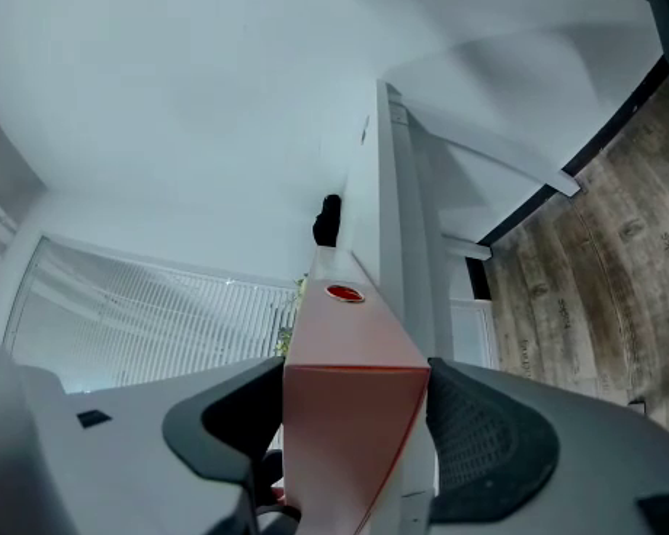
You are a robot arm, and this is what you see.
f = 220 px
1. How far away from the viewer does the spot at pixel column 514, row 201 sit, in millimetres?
The depth is 648 millimetres.
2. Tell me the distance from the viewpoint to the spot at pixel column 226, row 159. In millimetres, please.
That's 650 millimetres.
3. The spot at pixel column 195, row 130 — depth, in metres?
I'd say 0.55 metres.
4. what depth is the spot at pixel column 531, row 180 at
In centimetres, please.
55 centimetres from the camera.
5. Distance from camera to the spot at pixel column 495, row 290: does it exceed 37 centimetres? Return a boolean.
true
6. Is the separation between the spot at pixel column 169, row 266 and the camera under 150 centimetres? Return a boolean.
true
